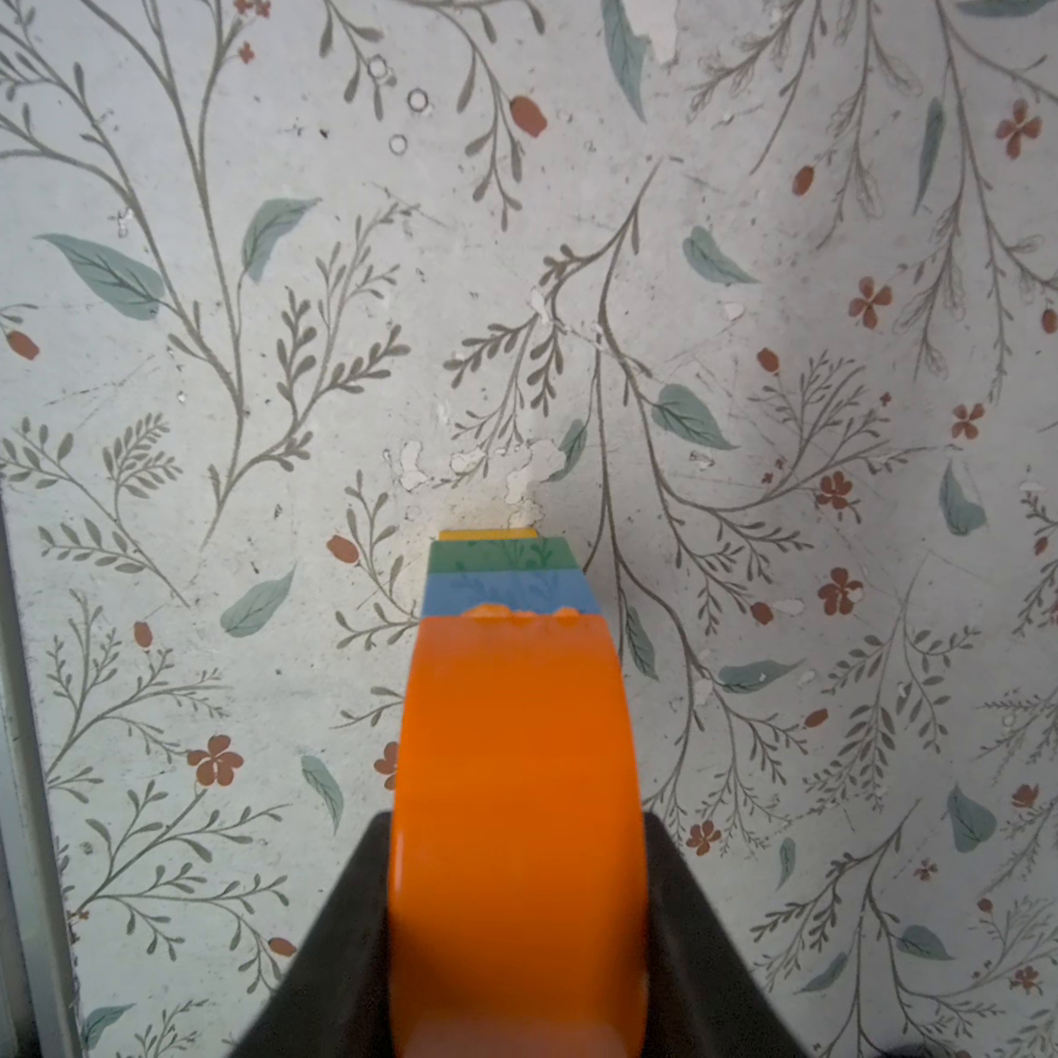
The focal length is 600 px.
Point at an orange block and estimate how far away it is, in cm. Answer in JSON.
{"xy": [518, 865], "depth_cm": 7.7}
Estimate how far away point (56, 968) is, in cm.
22.7
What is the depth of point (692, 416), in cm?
19.7
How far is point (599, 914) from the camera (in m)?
0.076
